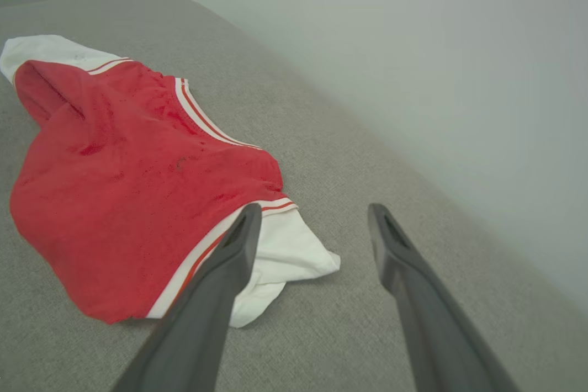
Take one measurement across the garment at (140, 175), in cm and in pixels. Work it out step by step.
Physical span ≈ 19.6 cm
Opposite edges: (33, 246), (216, 126)
Span in pixels = sqrt((216 - 33)^2 + (246 - 126)^2) = 219 px
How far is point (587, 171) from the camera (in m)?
0.373
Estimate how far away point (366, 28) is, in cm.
50.5
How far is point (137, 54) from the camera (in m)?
0.371
